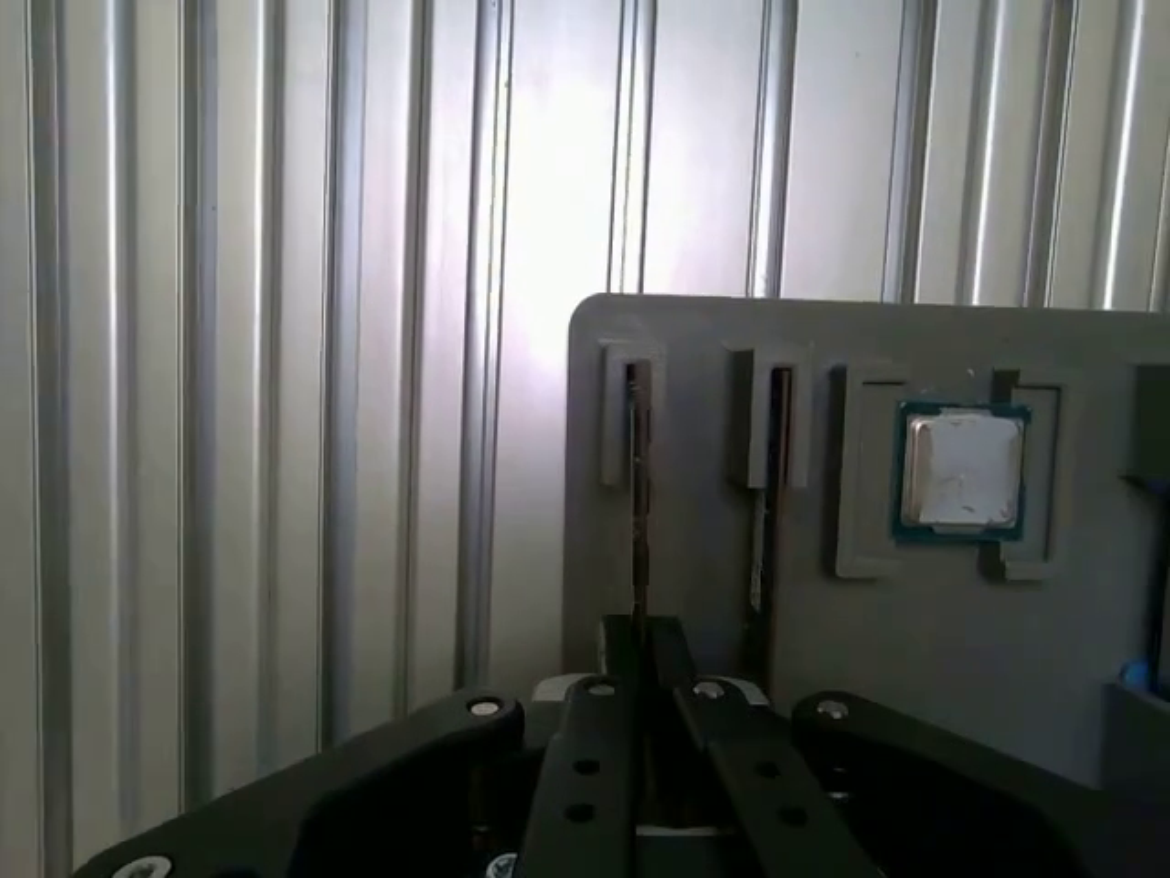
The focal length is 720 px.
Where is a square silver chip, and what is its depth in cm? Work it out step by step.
Location: (964, 452)
Edge pixels: (958, 530), (966, 410)
Size in pixels = sqrt((966 - 958)**2 + (530 - 410)**2) = 120 px
True size ~ 3.2 cm
Distance = focal length * true size / size in pixels = 720 * 3.2 / 120 = 19.2 cm
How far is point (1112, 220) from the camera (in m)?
0.205
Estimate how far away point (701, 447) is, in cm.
19.7
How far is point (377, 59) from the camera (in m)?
0.195
